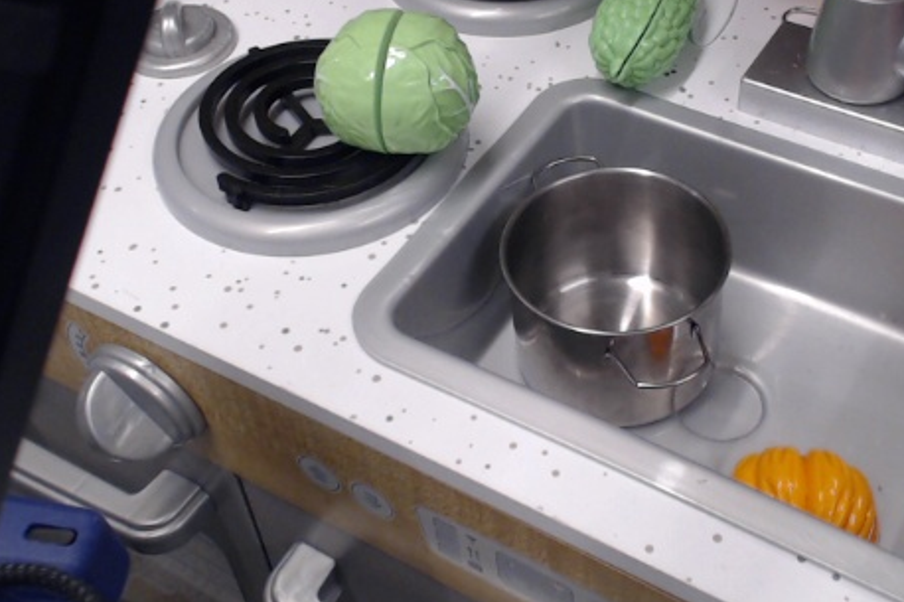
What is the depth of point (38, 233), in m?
0.163
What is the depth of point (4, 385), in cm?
17.4
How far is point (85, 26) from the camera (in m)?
0.151
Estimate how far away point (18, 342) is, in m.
0.171
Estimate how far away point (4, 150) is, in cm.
15.3
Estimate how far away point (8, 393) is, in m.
0.176
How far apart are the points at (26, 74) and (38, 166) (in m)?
0.014
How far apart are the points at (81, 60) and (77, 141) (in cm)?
1.2
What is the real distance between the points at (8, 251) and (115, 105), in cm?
2.5
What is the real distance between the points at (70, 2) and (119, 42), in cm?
0.9
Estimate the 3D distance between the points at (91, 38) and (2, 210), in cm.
2.6
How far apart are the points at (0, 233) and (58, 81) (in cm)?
2.3
